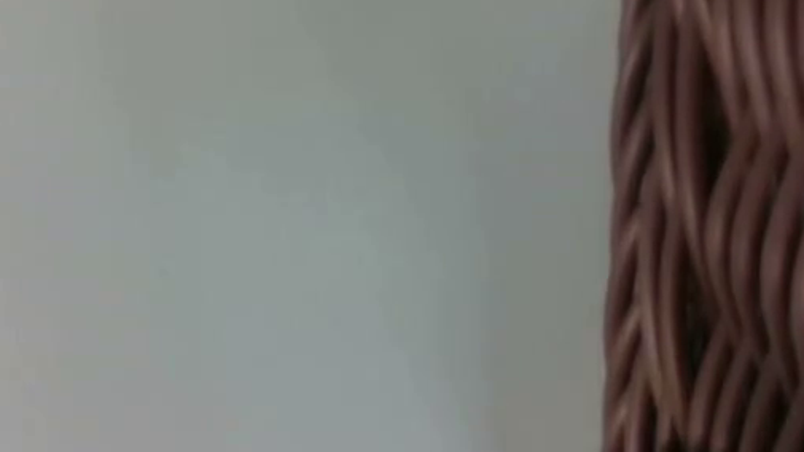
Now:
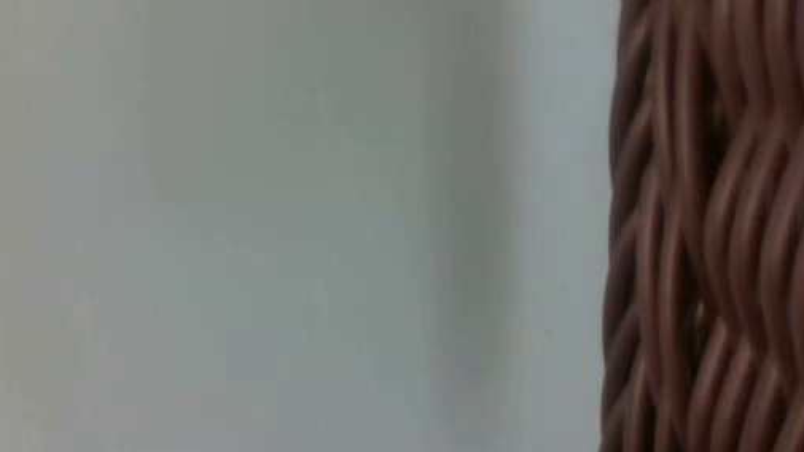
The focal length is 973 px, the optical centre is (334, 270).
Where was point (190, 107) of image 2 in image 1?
out of view
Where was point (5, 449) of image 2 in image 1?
out of view
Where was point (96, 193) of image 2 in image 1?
out of view
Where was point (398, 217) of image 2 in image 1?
out of view
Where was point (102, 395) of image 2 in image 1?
out of view
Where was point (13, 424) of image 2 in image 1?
out of view
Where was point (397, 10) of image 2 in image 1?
out of view
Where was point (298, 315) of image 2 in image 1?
out of view
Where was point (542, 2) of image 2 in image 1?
out of view
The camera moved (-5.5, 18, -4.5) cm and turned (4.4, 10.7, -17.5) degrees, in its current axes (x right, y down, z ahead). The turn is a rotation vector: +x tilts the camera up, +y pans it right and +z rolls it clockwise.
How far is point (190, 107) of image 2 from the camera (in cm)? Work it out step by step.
Same point in image 1: out of view, so can't triangulate
Depth by eye ≈ 26.2 cm
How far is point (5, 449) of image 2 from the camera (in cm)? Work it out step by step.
Same point in image 1: out of view, so can't triangulate
Depth by eye ≈ 25.6 cm
